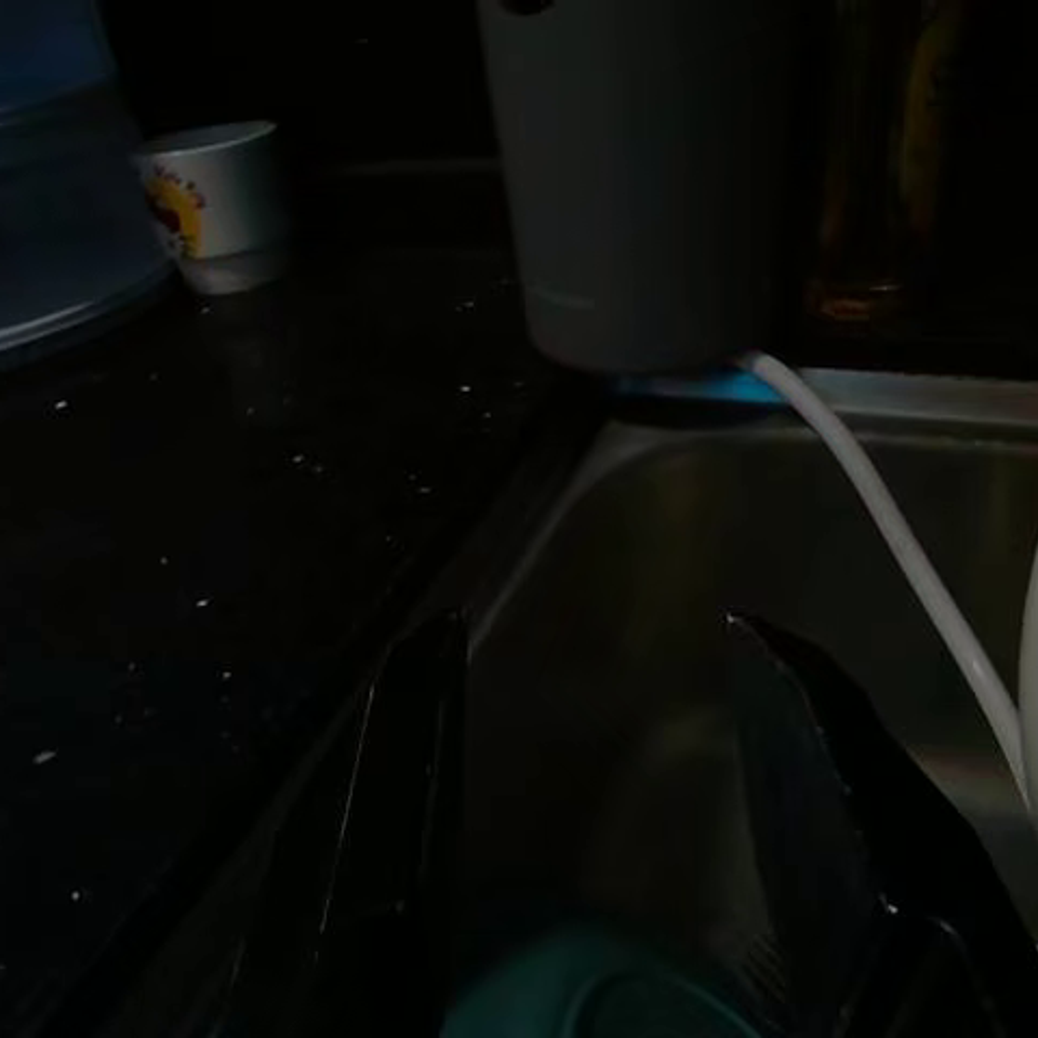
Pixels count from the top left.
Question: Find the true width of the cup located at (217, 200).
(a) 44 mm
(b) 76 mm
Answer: (b)

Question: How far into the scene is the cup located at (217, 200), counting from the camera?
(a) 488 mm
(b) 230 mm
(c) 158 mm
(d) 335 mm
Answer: (a)

